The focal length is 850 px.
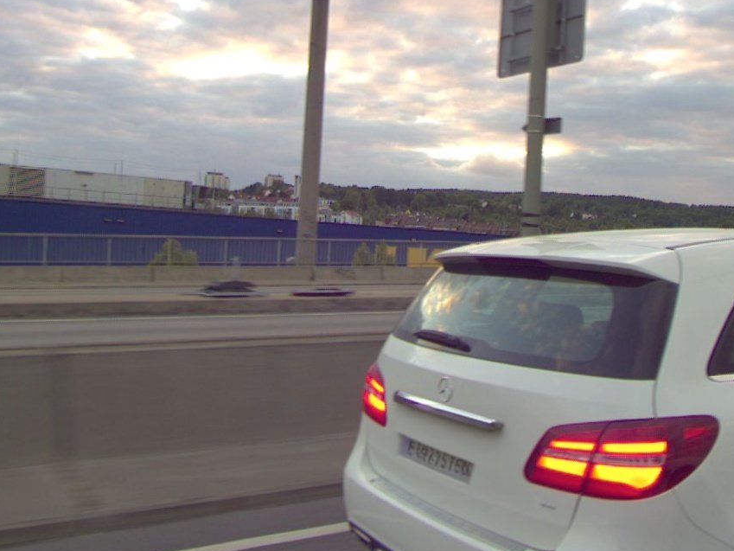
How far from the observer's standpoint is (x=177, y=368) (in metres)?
5.35

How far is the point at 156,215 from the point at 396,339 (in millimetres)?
57326

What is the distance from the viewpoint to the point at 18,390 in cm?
486

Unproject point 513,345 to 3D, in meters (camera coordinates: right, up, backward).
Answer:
(0.37, -0.17, -2.16)

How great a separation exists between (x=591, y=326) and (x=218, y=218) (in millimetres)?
58546

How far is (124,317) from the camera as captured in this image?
1382cm

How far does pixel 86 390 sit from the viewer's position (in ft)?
16.5

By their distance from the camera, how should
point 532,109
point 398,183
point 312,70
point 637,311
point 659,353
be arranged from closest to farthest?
point 398,183 → point 637,311 → point 659,353 → point 532,109 → point 312,70

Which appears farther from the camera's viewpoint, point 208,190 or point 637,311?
point 208,190

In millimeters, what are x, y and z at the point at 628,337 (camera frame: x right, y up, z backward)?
(776, -177, -2515)

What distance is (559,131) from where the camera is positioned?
19.3m

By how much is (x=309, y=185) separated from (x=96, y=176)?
40.2 metres

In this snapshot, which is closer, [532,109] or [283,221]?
[532,109]

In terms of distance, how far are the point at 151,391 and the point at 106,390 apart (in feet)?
0.87

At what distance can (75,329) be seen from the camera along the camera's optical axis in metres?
12.0

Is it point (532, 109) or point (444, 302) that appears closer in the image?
point (444, 302)

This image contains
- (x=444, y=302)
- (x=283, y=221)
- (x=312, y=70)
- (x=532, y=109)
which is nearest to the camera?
(x=444, y=302)

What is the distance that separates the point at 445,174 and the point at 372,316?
1.55ft

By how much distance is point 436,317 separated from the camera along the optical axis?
215cm

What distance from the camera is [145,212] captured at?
2243 inches

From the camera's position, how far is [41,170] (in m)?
65.1

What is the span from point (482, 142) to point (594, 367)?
66 cm

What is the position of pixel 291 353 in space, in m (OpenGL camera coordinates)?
(-0.18, -0.18, -2.07)
